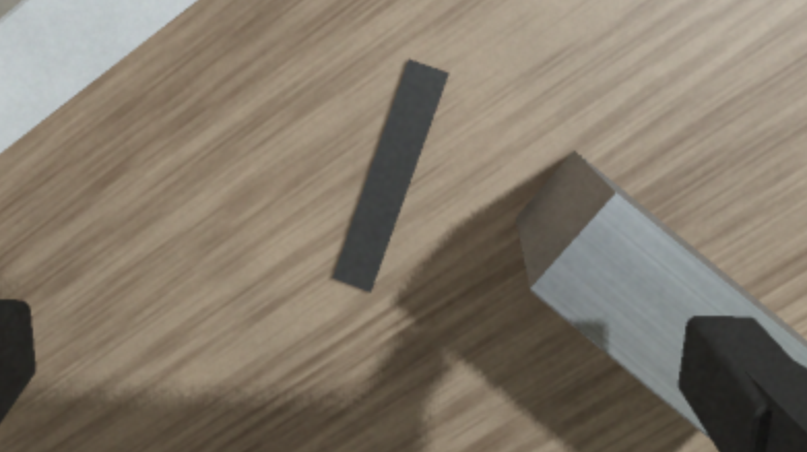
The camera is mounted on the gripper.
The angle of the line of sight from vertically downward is 12°.
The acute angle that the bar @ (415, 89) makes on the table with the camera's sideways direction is 71°.
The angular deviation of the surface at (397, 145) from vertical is 90°.
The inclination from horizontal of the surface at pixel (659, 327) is 0°.
